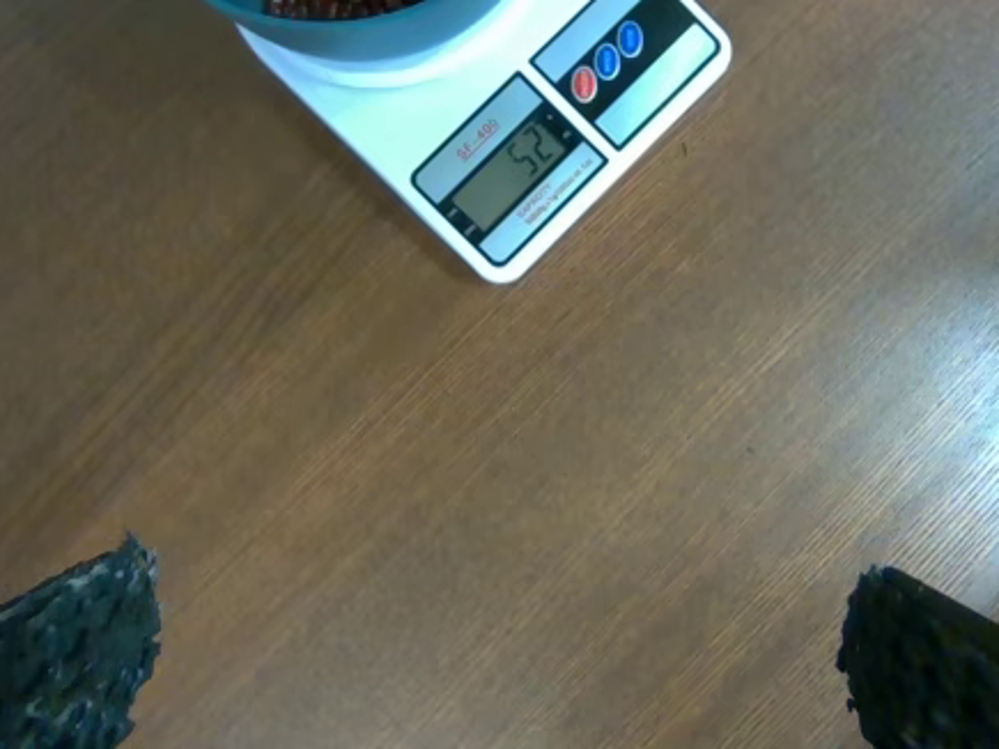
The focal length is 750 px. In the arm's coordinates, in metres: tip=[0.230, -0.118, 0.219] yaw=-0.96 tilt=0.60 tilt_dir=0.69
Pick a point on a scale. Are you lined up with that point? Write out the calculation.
Scale: pixel (499, 125)
Spot straight below the gripper: (538, 490)
Gap right in the image ≈ -0.018 m
Gap up in the image ≈ 0.156 m
Image right, in the arm's axes = (cos(yaw), sin(yaw)) = (cos(-0.96), sin(-0.96)) = (0.574, -0.819)
Image up, in the arm's axes = (-sin(yaw), cos(yaw)) = (0.819, 0.574)
Move = gap right × image right + gap up × image up = -0.018 × (0.574, -0.819) + 0.156 × (0.819, 0.574) = (0.117, 0.104) m
New position = tip + move = (0.230, -0.118) + (0.117, 0.104) = (0.347, -0.014) m
Length of the move = √(0.117² + 0.104²) = 0.157 m
Lined up (within 0.02 m)? 0.157 ≥ 0.02, so no
